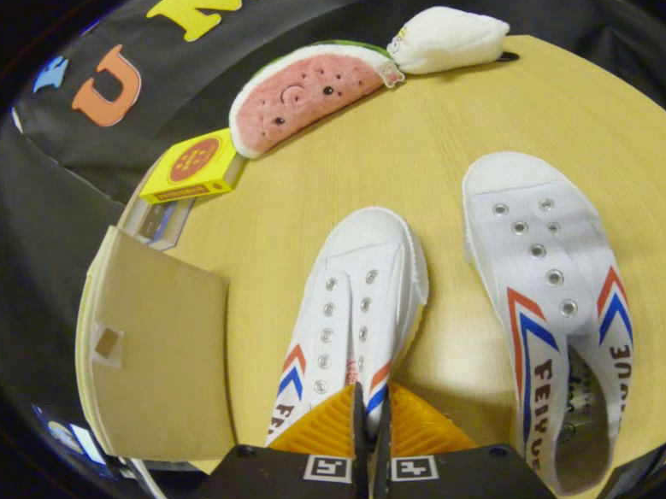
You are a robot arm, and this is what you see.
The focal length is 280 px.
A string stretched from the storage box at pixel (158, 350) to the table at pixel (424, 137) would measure 37.6 centimetres.
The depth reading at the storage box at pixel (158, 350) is 21.4 centimetres.
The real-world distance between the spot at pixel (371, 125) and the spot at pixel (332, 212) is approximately 16.0 centimetres.
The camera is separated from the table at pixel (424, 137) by 26.7 centimetres.
